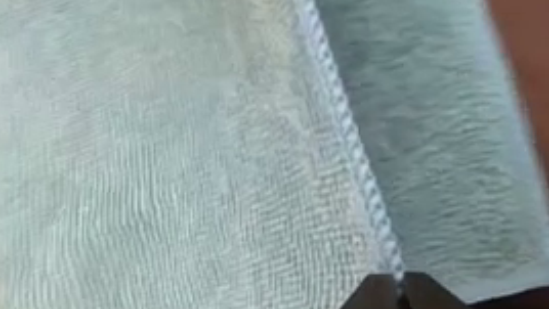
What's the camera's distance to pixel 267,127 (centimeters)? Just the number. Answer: 15.5
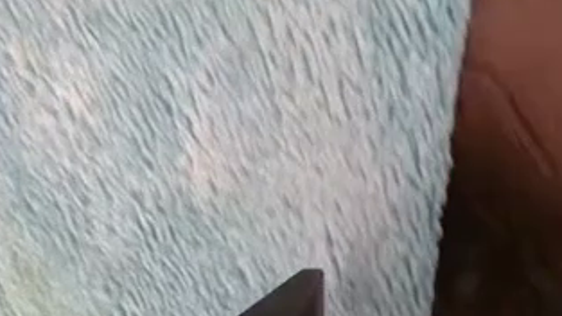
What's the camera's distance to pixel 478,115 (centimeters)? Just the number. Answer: 11.6
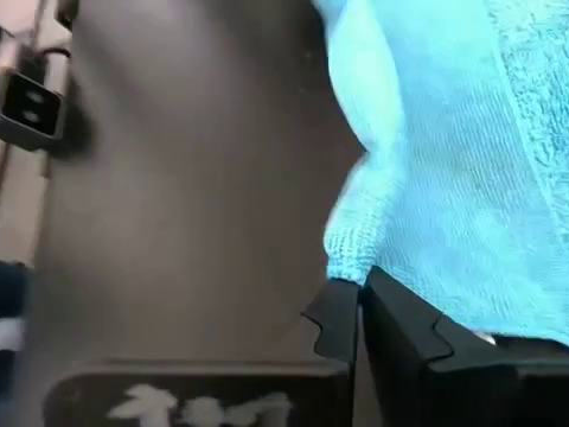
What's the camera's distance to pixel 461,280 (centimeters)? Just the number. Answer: 15.0
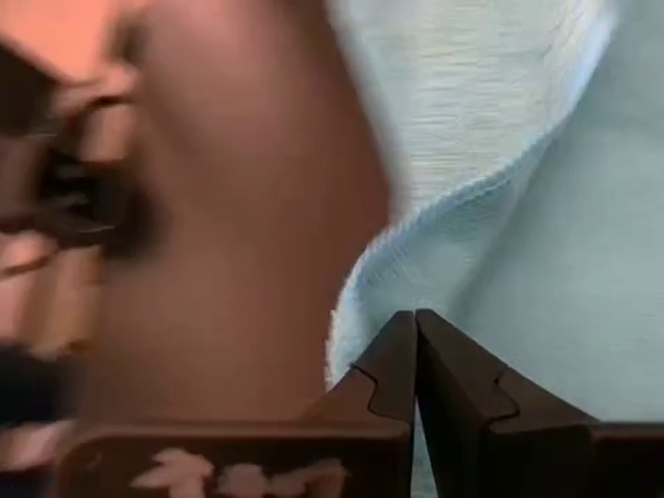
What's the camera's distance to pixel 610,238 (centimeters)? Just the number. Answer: 12.3
